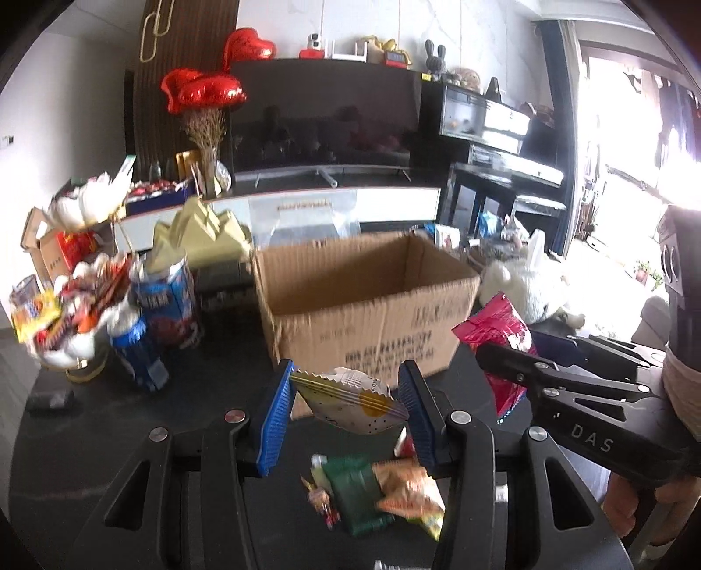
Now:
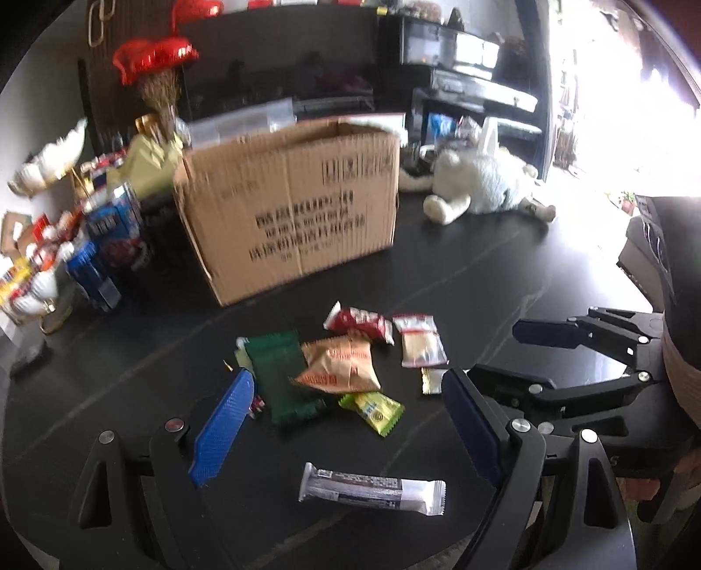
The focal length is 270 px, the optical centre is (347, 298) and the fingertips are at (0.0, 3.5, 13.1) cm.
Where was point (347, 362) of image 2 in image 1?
[422, 492]
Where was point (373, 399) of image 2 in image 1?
[434, 515]
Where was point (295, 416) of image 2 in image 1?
[372, 530]
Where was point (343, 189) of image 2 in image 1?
[425, 329]
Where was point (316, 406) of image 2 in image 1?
[387, 520]
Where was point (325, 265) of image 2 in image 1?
[391, 387]
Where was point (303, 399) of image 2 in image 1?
[377, 514]
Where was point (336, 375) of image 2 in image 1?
[413, 502]
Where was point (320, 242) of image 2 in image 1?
[393, 372]
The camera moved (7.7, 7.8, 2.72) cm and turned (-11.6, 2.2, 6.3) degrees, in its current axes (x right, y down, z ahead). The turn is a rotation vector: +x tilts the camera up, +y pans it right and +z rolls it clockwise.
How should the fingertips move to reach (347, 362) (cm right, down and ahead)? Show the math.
In image 1: (422, 492)
Lens distortion: too large to triangulate
Estimated depth ≈ 19.8 cm
Right of the camera = (x - centre x) × depth / focal length = (347 - 347) × 19.8 / 270 = 0.0 cm
Down from the camera = (y - centre y) × depth / focal length = (362 - 298) × 19.8 / 270 = 4.7 cm
Offset = (right, down, depth) - fingertips = (0.0, 4.7, 19.8) - (0.0, 3.5, 13.1) = (0.0, 1.2, 6.7) cm
Would closing now pinch that exact spot? no
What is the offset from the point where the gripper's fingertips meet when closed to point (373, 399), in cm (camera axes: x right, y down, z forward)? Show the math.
In image 1: (434, 515)
Lens distortion: too large to triangulate
Estimated depth ≈ 20.6 cm
Right of the camera ≈ 2.1 cm
Down from the camera ≈ 8.2 cm
Offset = (right, down, depth) - fingertips = (2.1, 8.2, 20.6) - (0.0, 3.5, 13.1) = (2.1, 4.7, 7.5) cm
Would closing now pinch that exact spot? no
